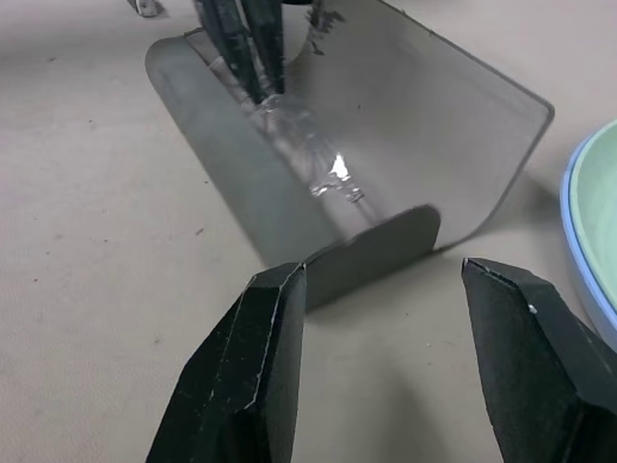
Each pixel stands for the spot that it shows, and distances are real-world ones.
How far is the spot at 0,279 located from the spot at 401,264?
distance from the spot at 0,279 to the spot at 401,264 is roughly 0.132 m

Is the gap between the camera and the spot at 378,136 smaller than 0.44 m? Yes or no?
Yes

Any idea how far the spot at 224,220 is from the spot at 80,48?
In the real scene, the spot at 224,220 and the spot at 80,48 are separated by 0.149 m, point to point.

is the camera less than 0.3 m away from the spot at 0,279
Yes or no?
Yes

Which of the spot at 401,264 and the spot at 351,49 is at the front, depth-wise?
Between the spot at 401,264 and the spot at 351,49, the one that comes first in depth is the spot at 401,264.

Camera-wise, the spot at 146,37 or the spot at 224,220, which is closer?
The spot at 146,37 and the spot at 224,220 differ in depth, and the closer of them is the spot at 224,220.

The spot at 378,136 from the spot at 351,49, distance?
Straight-line distance, the spot at 378,136 to the spot at 351,49: 0.053 m.

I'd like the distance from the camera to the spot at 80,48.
The camera sees the spot at 80,48 at a depth of 0.252 m.

